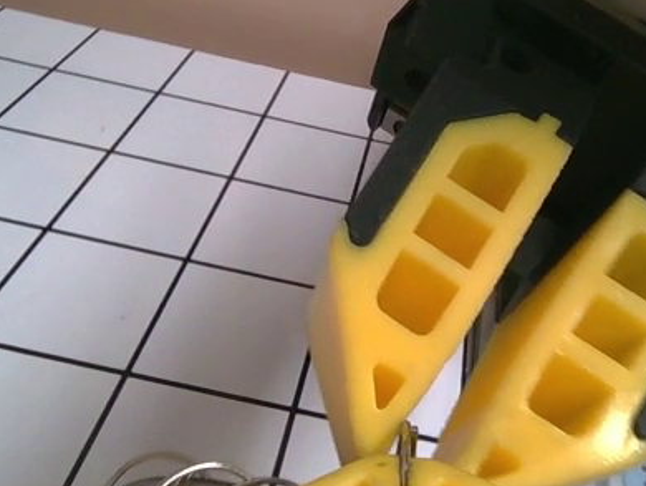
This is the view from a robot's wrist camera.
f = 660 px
Using depth, how far is the spot at pixel <572, 451> from the spot at pixel <366, 405>? Use meters. Leave out the unit. 0.032
What is the distance between the camera and the spot at pixel <55, 456>? Use meters. Leave out the unit. 0.350
Need depth of the spot at pixel <406, 359> from the camera. Use meters. Leave out the unit. 0.099
Give me the depth of the spot at pixel <597, 158>. Use meters. Leave out the unit. 0.129
Compute the depth of the spot at pixel <582, 27> in camera coordinates. Use meters. Leave out the unit. 0.115
Not the pixel distance, the real one: how far is the spot at pixel <582, 27> from the spot at pixel <406, 359>? Use meters. Leave out the unit. 0.068
Could you estimate how far the spot at pixel <572, 451> is from the camera? Use meters. Leave out the unit. 0.095
